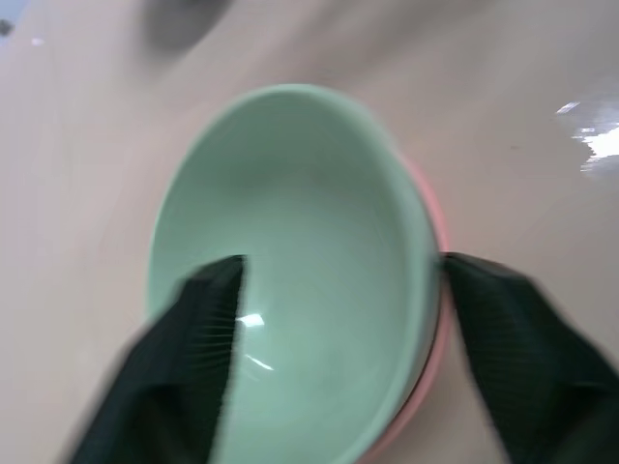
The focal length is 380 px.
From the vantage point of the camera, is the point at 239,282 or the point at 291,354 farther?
the point at 291,354

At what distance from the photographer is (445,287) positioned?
0.299 feet

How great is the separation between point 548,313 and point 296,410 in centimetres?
9.8

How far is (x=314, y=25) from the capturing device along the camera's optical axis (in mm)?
250

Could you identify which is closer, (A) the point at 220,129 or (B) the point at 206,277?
(B) the point at 206,277

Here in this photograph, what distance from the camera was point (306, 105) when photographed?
0.120 m

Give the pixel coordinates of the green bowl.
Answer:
(290, 262)

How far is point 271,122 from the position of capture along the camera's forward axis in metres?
0.134

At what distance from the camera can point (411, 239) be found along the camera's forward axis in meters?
0.096

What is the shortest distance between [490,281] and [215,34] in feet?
1.015

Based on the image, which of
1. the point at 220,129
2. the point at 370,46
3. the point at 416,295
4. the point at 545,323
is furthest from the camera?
the point at 370,46

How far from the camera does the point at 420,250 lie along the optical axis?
0.094 m

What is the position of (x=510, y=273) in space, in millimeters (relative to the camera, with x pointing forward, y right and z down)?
(79, 42, 8)

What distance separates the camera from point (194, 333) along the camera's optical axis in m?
0.066

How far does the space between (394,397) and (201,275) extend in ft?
0.179

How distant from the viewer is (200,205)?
0.547 feet

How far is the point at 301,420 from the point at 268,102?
0.110 metres

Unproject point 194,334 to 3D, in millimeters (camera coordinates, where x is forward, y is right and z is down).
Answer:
(66, -20, 18)

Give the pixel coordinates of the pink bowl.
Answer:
[442, 333]
